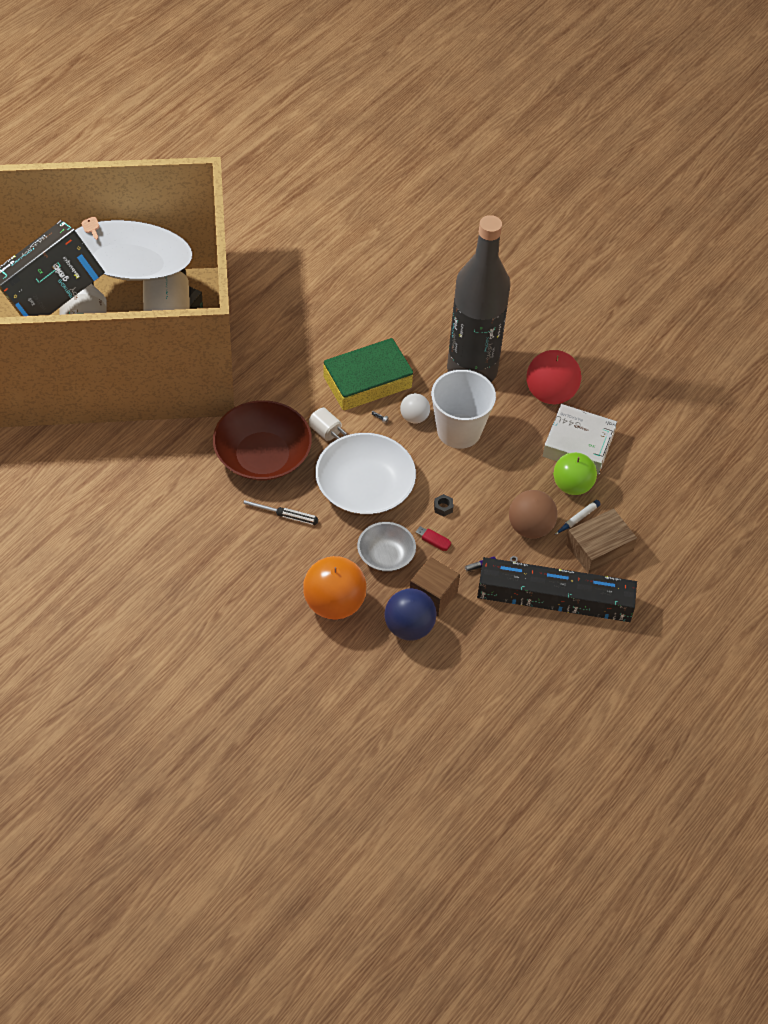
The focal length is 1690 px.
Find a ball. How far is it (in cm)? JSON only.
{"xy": [533, 514], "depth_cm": 228.2}
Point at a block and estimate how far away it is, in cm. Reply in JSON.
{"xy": [601, 540], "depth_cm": 229.3}
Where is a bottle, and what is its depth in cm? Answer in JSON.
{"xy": [480, 306], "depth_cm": 233.7}
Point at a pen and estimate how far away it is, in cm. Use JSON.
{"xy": [579, 516], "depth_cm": 234.5}
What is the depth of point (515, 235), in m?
2.662
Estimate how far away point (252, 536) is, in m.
2.316
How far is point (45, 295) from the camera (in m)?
2.271
